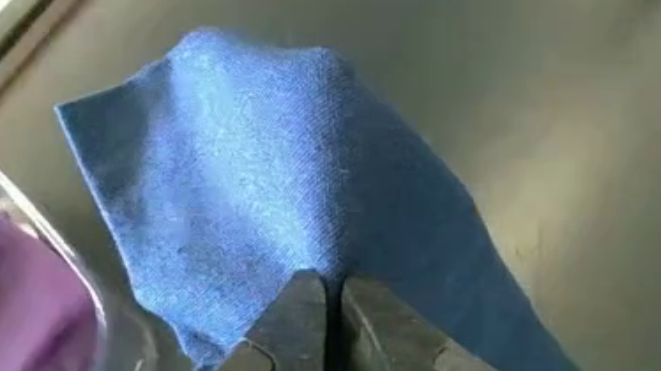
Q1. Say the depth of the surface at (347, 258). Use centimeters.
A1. Roughly 11.3 cm.

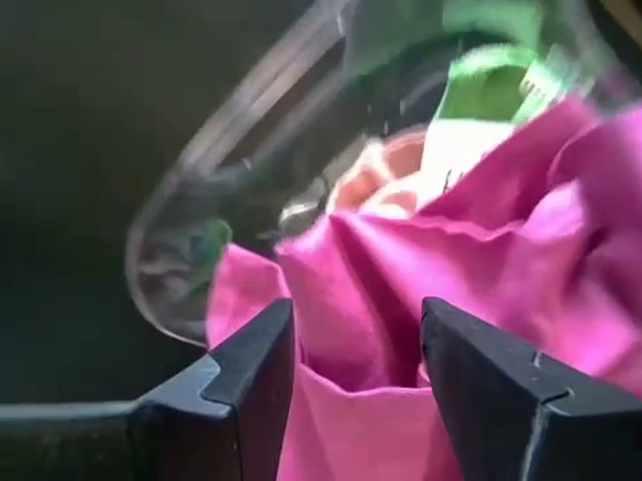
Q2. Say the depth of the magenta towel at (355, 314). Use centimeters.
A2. Roughly 13.8 cm.

